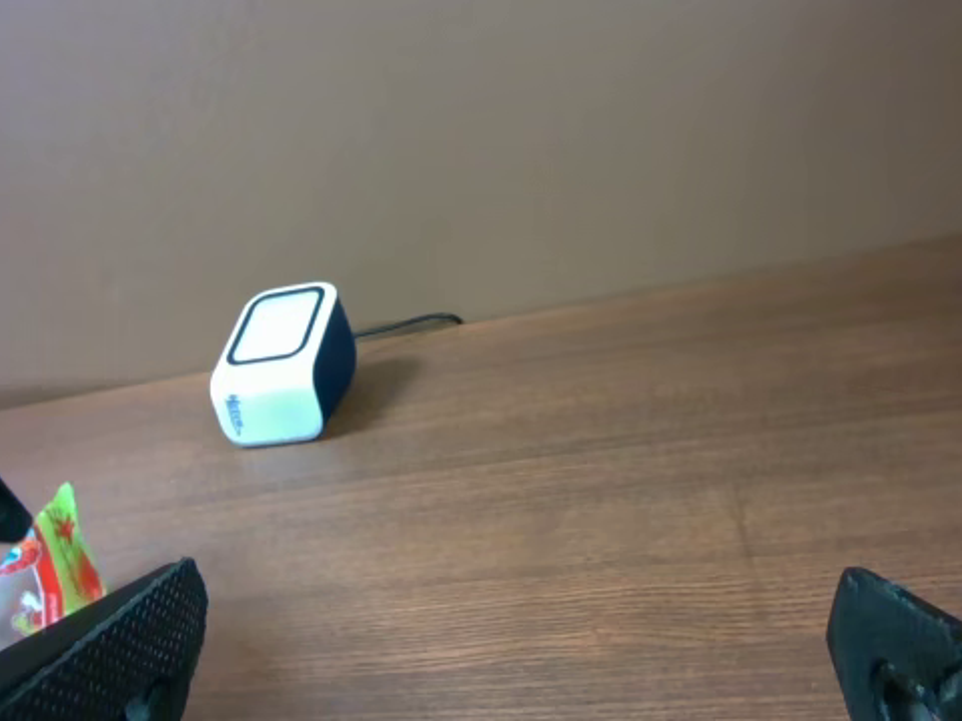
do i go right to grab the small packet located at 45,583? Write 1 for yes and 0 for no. 0
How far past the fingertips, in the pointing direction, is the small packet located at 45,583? Around 18.9 cm to go.
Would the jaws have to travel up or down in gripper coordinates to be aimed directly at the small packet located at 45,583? The gripper should go down.
